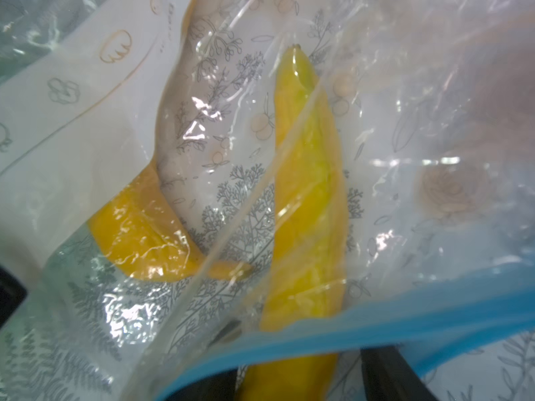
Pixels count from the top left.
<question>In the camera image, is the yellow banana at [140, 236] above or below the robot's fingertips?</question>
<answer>Above.</answer>
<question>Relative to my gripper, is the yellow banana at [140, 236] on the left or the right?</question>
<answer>Left.</answer>
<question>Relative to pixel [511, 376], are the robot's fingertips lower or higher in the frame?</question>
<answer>Higher.</answer>
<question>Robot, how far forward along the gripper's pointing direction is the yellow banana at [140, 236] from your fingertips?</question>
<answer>~0.039 meters.</answer>
